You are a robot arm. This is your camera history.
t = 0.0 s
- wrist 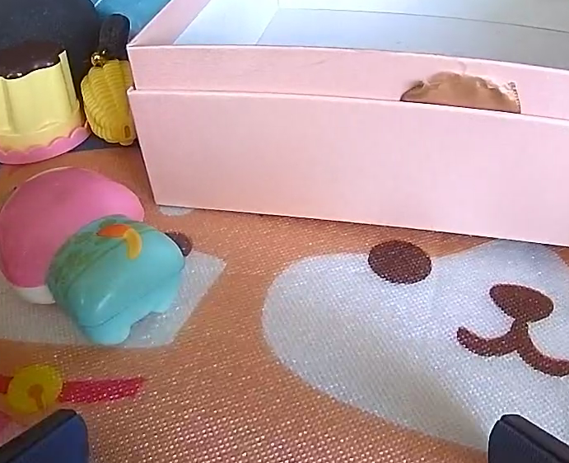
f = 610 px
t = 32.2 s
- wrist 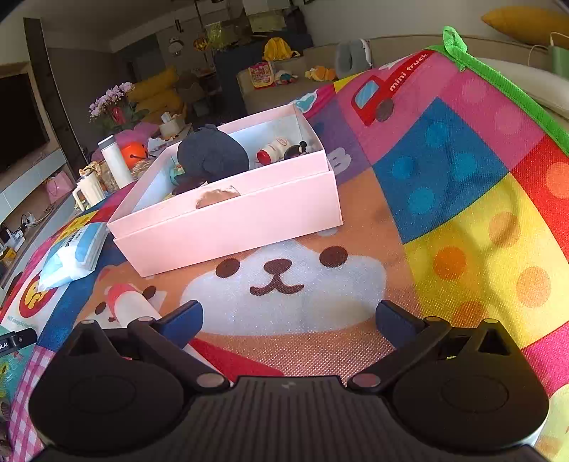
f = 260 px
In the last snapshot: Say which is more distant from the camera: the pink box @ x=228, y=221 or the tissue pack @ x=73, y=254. tissue pack
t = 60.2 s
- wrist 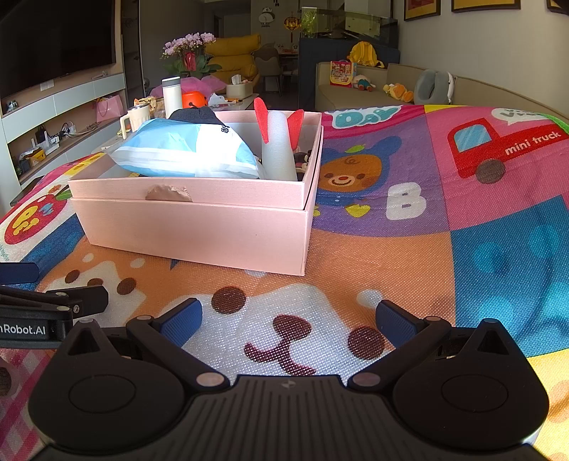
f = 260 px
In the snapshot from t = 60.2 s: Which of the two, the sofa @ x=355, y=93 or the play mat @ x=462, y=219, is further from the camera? sofa
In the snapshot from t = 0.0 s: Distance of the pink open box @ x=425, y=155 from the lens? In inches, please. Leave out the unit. 7.5
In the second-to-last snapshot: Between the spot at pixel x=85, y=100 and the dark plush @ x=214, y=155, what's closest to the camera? dark plush @ x=214, y=155
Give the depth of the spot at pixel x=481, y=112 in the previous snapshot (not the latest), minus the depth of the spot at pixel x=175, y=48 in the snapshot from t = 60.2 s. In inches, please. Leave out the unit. -42.4
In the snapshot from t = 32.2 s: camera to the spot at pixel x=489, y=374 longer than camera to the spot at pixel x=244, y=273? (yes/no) no
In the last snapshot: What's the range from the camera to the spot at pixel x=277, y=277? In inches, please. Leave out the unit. 6.8
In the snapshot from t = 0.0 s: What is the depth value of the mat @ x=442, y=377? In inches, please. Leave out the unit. 6.5
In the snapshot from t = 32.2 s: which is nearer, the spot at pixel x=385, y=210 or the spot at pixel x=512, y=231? spot at pixel x=512, y=231
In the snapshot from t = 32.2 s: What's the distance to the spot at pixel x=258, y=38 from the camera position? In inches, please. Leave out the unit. 78.5
